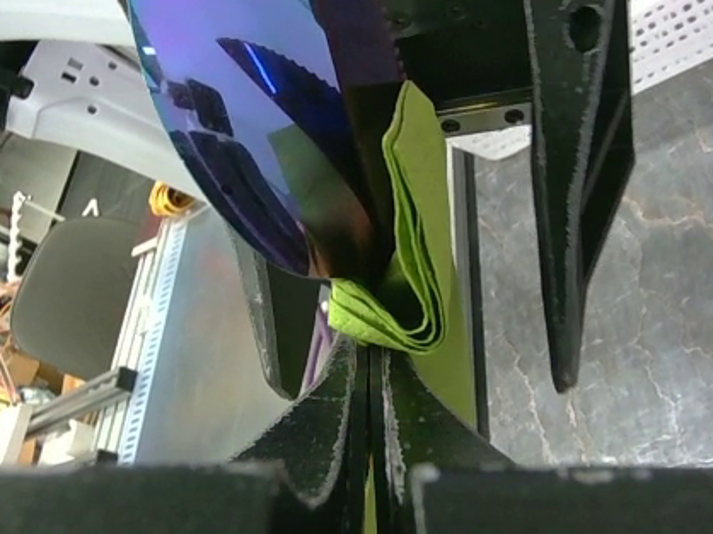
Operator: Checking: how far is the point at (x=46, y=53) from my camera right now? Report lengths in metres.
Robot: 0.396 m
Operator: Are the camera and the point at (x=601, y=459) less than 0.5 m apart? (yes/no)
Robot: Yes
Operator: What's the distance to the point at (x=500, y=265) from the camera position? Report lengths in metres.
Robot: 0.527 m
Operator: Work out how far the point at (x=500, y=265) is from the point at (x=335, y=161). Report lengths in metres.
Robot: 0.426 m
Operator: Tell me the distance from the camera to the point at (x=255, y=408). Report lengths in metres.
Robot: 0.675 m
